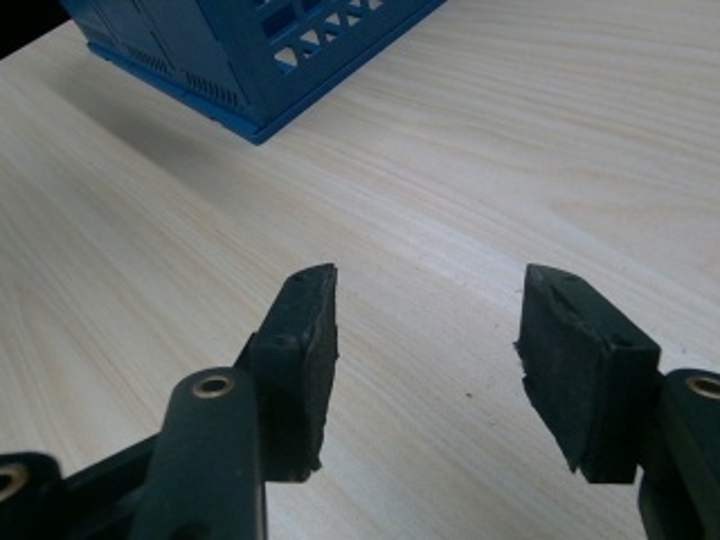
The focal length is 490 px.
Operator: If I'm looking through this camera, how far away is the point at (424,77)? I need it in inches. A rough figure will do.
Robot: 11 in.
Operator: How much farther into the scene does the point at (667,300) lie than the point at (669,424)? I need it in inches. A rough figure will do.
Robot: 4 in.
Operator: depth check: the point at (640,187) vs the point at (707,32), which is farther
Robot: The point at (707,32).
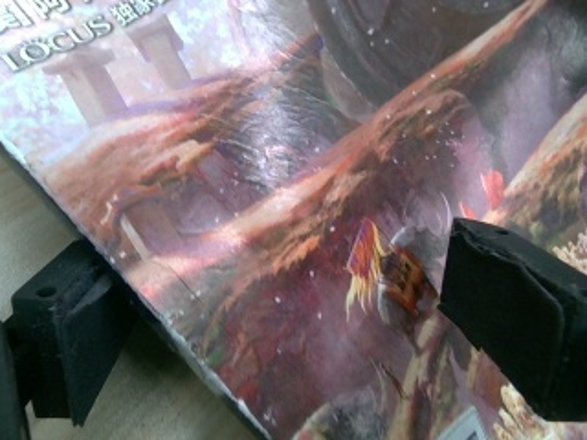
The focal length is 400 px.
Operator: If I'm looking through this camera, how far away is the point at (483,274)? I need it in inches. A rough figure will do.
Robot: 3 in.
